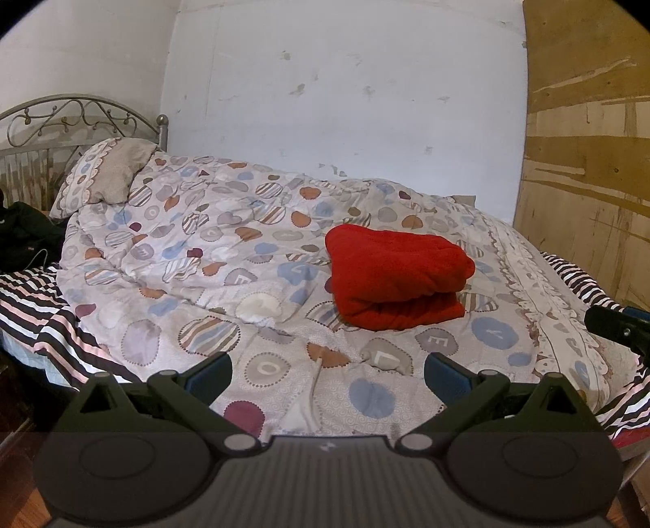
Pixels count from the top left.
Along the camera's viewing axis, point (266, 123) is 1.51 m out.
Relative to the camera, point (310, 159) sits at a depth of 1.56 m.
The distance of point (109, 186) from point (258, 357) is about 0.74 m.
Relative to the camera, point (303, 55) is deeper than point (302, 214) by 0.63 m.
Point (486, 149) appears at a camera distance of 1.40 m.
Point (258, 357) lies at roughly 0.30 m from the camera.
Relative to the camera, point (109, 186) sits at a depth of 0.65 m.
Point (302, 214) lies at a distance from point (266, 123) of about 1.13 m.
